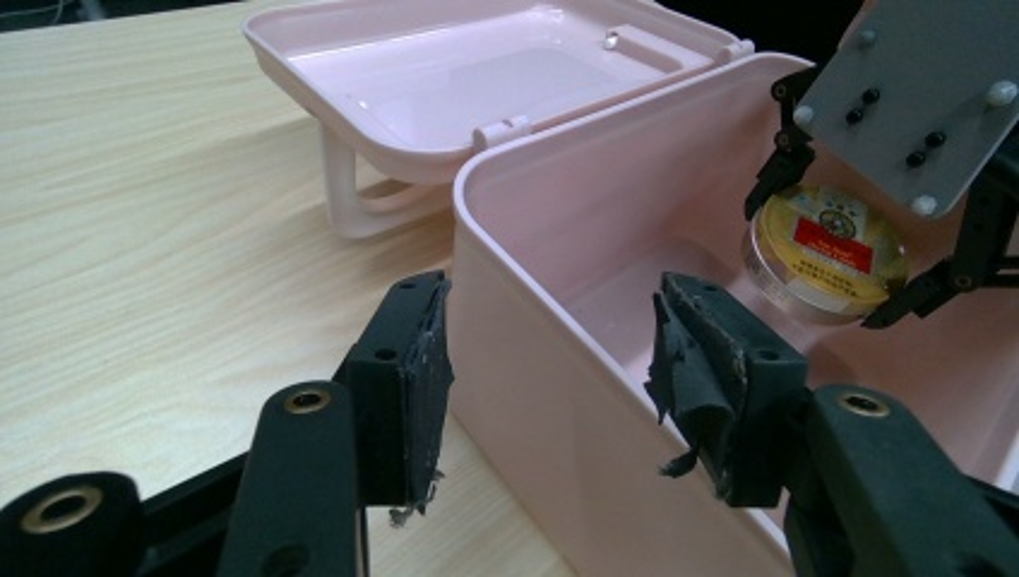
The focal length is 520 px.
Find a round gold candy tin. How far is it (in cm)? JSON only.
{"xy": [825, 253], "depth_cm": 23.7}
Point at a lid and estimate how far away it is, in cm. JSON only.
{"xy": [433, 78], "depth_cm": 27.9}
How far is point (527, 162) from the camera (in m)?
0.188
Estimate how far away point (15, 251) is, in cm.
26.0
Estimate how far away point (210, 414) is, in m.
0.227
